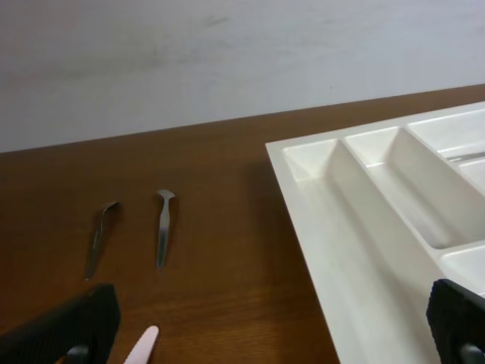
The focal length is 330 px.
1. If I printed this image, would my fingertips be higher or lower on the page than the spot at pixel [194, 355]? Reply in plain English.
The fingertips are higher in the image.
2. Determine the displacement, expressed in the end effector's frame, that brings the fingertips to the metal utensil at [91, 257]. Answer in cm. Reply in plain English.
Using the gripper's own axes, the move from the fingertips to the metal utensil at [91, 257] is 19.8 cm to the left, 15.3 cm down and 20.7 cm forward.
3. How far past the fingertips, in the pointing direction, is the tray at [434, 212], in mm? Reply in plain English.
Projected onto the approach axis, the distance from the fingertips to the tray at [434, 212] comes to 235 mm.
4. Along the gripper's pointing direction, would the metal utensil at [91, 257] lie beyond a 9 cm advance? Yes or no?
Yes
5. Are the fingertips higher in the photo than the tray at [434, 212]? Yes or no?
No.
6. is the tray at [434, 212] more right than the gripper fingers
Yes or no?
Yes
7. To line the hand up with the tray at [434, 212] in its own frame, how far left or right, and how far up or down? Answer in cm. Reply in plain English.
The sideways and vertical offset from the gripper's axis to the tray at [434, 212] is 17.3 cm to the right and 11.3 cm down.
